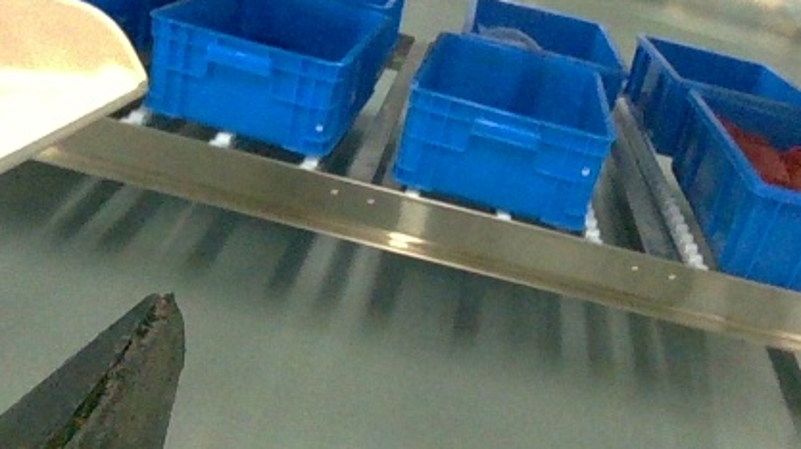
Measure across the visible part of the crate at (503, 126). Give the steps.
Actual span ≈ 30.3 cm
Opposite edges: (410, 101), (608, 155)
Apparent span = sqrt((608 - 410)^2 + (155 - 101)^2) = 205 px
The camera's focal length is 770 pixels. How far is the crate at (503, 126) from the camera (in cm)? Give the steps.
Distance = focal length * actual span / apparent span = 770 * 30.3 / 205 = 113.8 cm
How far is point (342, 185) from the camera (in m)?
1.131
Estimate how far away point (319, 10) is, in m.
1.543
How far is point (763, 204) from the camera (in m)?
1.108
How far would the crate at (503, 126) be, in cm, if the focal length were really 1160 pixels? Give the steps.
Distance = focal length * actual span / apparent span = 1160 * 30.3 / 205 = 171.5 cm
